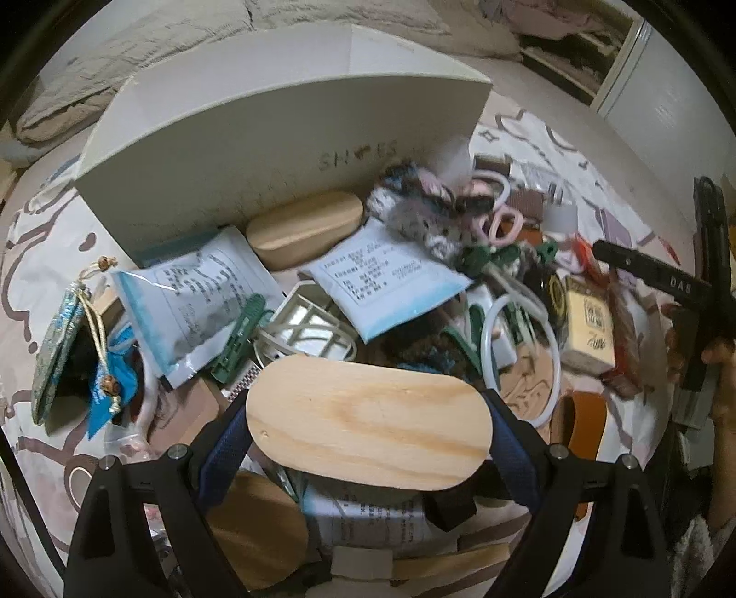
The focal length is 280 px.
I'd like the distance from the camera to the spot at pixel <232, 349>. [m] -> 0.137 meters.
How far from the camera would you say the spot at pixel <155, 345> is in m? -> 0.112 meters.
Using depth, how far is the spot at pixel <146, 300> from the spot at pixel <579, 269> in m? -> 0.356 meters.
